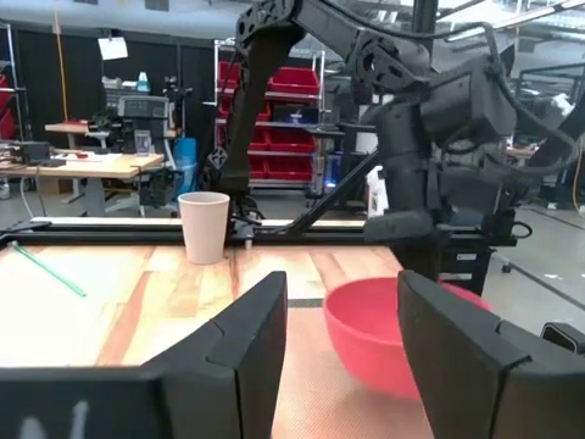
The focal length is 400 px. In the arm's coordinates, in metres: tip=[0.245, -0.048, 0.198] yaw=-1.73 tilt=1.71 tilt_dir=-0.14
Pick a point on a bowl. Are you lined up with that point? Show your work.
Bowl: pixel (385, 329)
Spot straight below the gripper: below the image
Error right in the image ≈ 0.079 m
Error up in the image ≈ 0.275 m
Image right, in the arm's axes = (cos(yaw), sin(yaw)) = (cos(-1.73), sin(-1.73)) = (-0.159, -0.987)
Image up, in the arm's axes = (-sin(yaw), cos(yaw)) = (0.987, -0.159)
Move = error right * image right + error up * image up = 0.079 * (-0.159, -0.987) + 0.275 * (0.987, -0.159) = (0.259, -0.122) m
Target = tip + move = (0.245, -0.048) + (0.259, -0.122) = (0.504, -0.170) m
Distance to move = sqrt(0.259^2 + (-0.122)^2) = 0.286 m
Lined up (within 0.02 m)? 0.286 >= 0.02, so no
